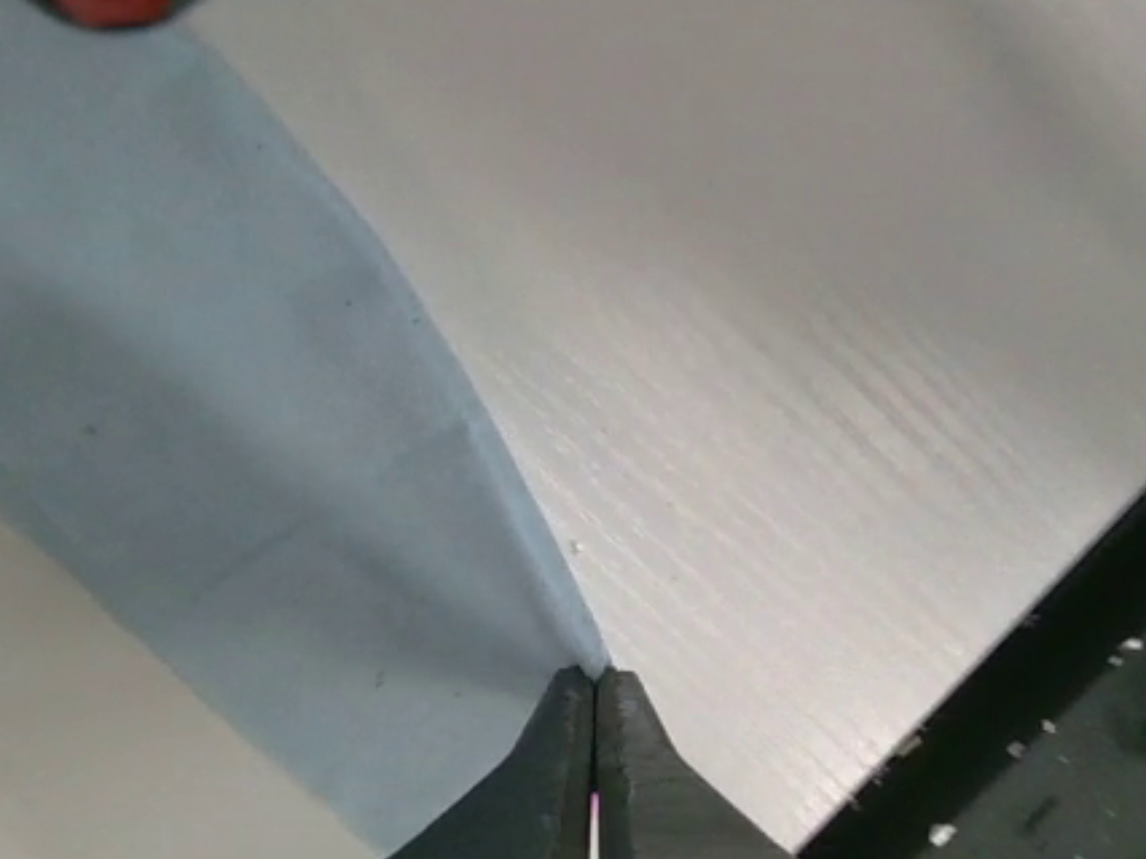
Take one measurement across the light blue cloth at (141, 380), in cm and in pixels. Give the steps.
Physical size ≈ 6.6 cm
Edge pixels: (14, 523), (321, 178)
Apparent size = √((321 - 14)² + (523 - 178)²) = 462 px
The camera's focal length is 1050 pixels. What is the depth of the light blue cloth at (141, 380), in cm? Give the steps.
Distance = focal length × physical size / apparent size = 1050 × 6.6 / 462 = 15.0 cm
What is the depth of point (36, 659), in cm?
15.6
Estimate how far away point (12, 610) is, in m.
0.15
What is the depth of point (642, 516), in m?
0.17
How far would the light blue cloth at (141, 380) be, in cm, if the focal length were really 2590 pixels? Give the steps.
Distance = focal length × physical size / apparent size = 2590 × 6.6 / 462 = 37.0 cm
